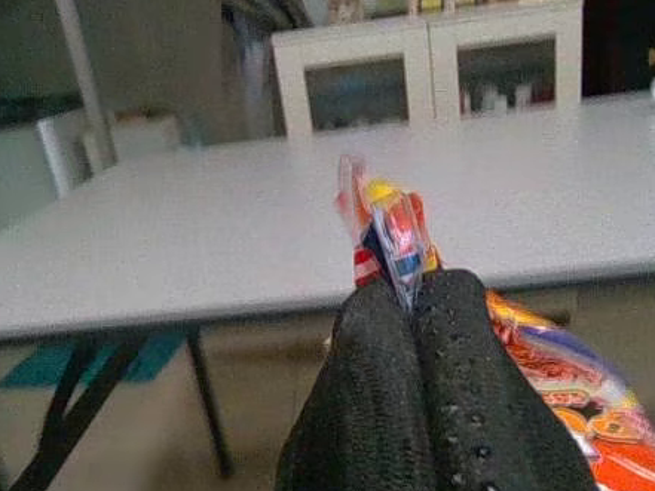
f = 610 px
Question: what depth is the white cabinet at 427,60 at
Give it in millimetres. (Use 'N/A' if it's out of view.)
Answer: roughly 1282 mm

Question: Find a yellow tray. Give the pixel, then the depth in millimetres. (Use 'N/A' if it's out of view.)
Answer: N/A

